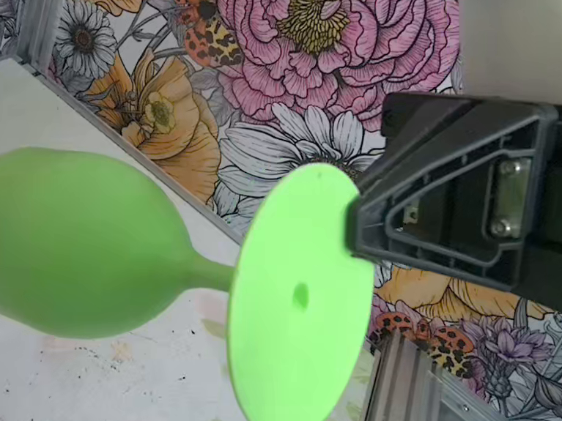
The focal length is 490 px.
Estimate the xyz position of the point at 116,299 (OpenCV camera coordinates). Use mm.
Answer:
(-57, 28, 166)

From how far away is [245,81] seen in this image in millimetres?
712

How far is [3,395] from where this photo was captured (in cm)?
44.4

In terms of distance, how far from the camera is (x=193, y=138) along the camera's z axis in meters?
0.786

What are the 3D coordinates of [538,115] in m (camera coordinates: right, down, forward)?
(0.092, -0.033, 0.190)

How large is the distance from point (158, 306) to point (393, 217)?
3.52 inches

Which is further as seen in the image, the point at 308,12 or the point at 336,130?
the point at 336,130

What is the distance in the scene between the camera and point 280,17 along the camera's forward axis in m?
0.655

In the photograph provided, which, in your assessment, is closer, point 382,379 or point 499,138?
point 499,138

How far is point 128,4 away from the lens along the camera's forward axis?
72.0 cm

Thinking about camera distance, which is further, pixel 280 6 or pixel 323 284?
pixel 280 6

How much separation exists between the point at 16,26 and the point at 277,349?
2.654 ft

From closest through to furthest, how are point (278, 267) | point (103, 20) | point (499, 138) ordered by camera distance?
point (278, 267) < point (499, 138) < point (103, 20)

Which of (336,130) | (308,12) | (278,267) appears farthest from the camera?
(336,130)

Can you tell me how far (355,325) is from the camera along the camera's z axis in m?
0.182

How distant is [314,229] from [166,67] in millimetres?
653

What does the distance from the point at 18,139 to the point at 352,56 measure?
46.3cm

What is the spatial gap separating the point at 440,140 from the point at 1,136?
24.67 inches

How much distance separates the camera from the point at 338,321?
0.172 metres

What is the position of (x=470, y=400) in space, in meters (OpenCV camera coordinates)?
(0.282, 0.271, 0.800)

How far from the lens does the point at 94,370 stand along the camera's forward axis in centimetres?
50.6

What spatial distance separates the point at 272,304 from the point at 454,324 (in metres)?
0.693

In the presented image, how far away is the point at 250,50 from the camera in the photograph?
0.689 m
